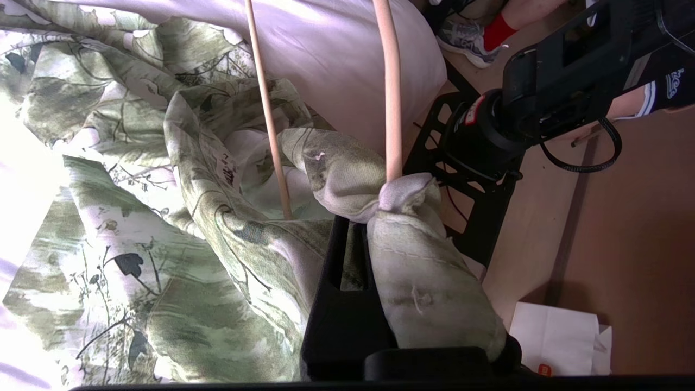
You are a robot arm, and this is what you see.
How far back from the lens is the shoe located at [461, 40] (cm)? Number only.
131.3
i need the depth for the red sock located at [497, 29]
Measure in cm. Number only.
120.8
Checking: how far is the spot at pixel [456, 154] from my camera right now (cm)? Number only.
47.2
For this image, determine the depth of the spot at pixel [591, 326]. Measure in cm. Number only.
112.7
